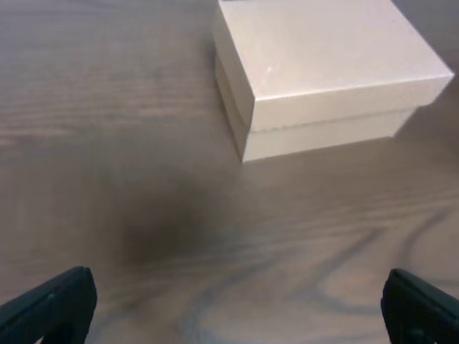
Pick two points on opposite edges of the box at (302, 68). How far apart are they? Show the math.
True span ≈ 22.0 cm
Edges: (218, 83), (430, 47)
Span in pixels = √((430 - 218)² + (83 - 47)²) = 215 px
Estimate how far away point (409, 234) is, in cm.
31.1
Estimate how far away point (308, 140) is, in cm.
32.9
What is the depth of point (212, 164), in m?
0.329
